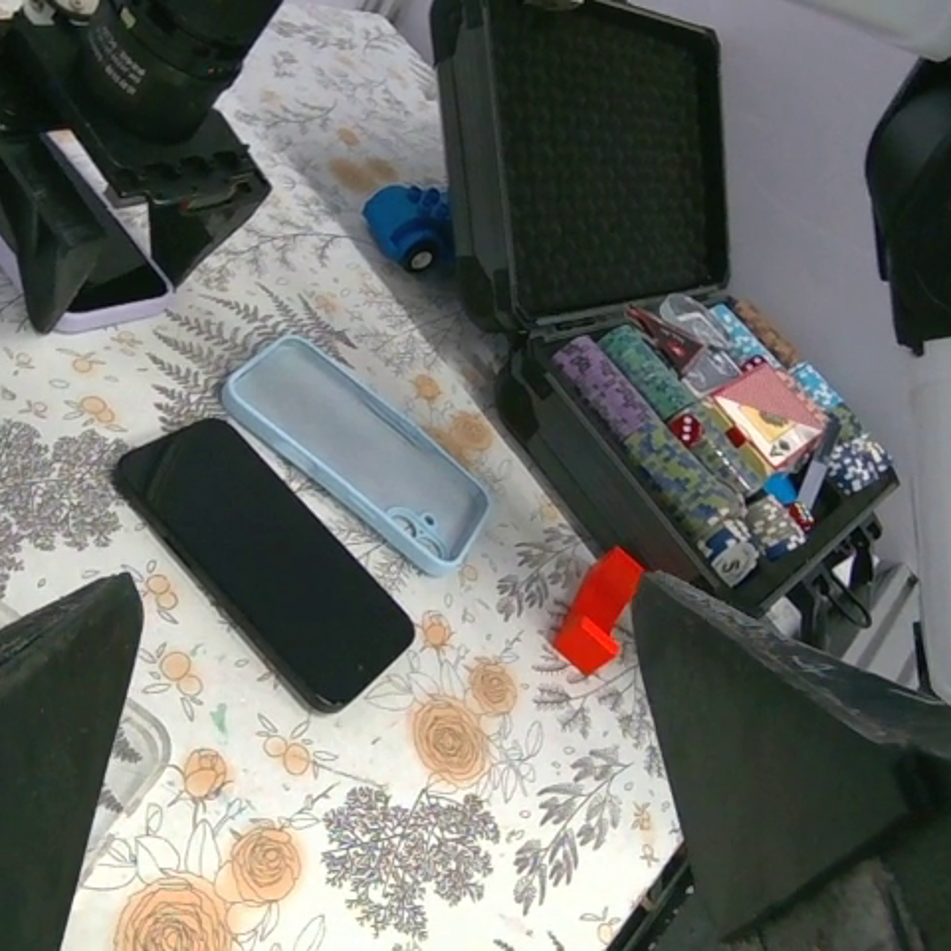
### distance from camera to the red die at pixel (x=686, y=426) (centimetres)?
I'd say 51.7cm.

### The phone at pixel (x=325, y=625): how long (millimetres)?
Looks like 147mm.

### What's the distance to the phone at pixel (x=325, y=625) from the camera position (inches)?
Its depth is about 14.8in.

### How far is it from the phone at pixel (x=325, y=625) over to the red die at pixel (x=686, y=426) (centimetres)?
Around 27.0cm.

